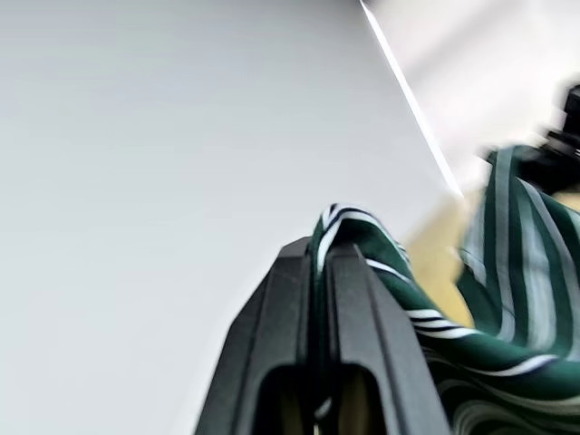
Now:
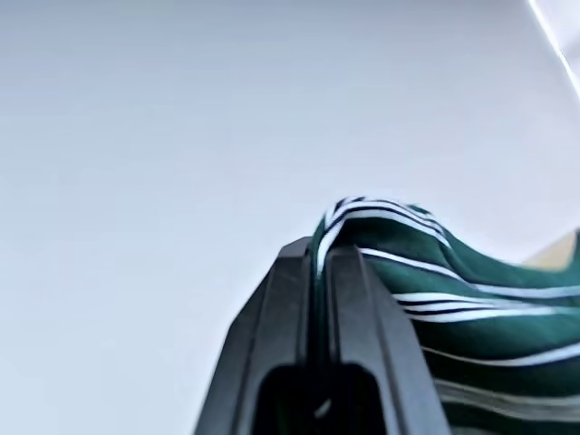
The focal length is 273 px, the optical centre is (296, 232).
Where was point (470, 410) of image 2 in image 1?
on the gripper
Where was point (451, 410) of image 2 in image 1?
on the gripper
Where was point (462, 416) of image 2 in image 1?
on the gripper
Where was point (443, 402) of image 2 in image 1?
on the gripper
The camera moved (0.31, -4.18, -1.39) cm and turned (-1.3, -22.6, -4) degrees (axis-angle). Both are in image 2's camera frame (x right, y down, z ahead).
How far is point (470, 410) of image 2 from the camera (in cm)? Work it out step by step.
In image 1: it moves with the camera, so can't triangulate
Depth ≈ 10.4 cm
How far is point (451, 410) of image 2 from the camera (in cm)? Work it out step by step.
In image 1: it moves with the camera, so can't triangulate
Depth ≈ 10.4 cm
